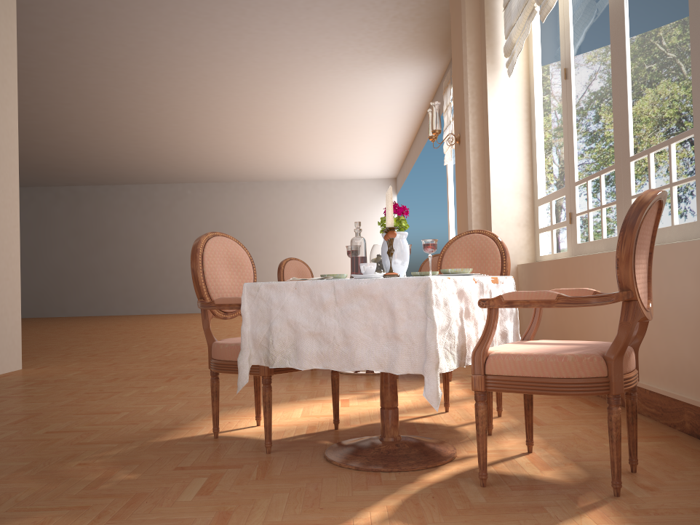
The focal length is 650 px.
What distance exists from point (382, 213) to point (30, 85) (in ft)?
37.5

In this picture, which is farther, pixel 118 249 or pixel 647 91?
pixel 118 249

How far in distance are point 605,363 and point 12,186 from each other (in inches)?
214

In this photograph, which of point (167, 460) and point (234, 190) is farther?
point (234, 190)

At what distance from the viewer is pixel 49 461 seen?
2527mm

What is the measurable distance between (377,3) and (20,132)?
9020 millimetres

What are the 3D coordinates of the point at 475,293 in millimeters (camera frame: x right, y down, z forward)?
(443, 109, 2273)

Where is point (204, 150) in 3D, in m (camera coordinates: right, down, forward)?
(-3.43, -2.66, 15.34)

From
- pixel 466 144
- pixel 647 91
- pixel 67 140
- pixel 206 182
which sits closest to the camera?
pixel 647 91

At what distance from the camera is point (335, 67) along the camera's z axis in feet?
32.3

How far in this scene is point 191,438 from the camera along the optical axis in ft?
9.33

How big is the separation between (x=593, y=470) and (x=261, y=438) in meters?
1.38

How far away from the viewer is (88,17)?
7.86 metres

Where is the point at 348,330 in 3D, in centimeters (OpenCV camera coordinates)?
(0, 23, 213)

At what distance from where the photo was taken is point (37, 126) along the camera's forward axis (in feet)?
42.2

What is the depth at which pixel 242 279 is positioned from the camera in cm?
306

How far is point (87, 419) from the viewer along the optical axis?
11.0 ft

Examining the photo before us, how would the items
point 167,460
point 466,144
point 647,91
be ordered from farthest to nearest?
point 466,144
point 647,91
point 167,460

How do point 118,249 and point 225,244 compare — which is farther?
point 118,249

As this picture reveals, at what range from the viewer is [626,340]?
1902 mm

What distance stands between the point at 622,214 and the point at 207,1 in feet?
18.8

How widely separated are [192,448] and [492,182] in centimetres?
348

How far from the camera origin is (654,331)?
2930 millimetres
